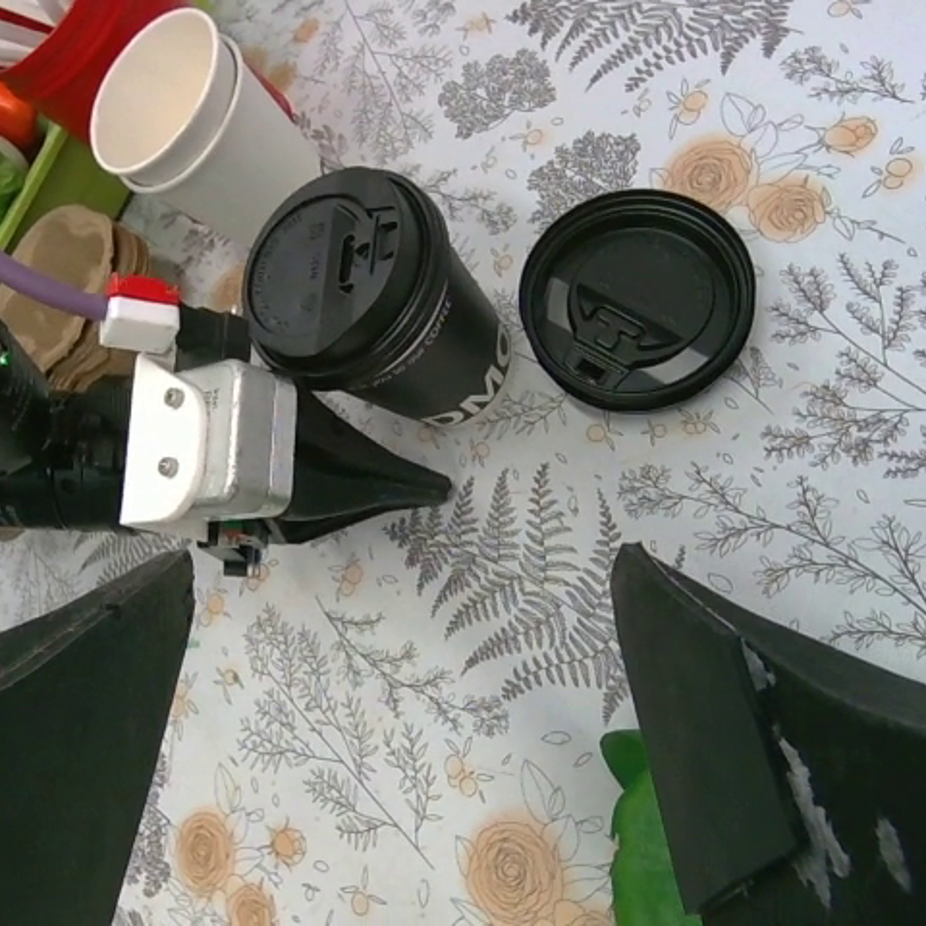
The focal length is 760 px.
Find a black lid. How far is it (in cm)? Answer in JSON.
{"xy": [637, 284], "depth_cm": 31.9}
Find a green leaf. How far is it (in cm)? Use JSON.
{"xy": [626, 757], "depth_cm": 25.7}
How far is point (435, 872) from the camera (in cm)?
32.5
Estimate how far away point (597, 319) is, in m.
0.32
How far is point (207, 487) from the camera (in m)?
0.21
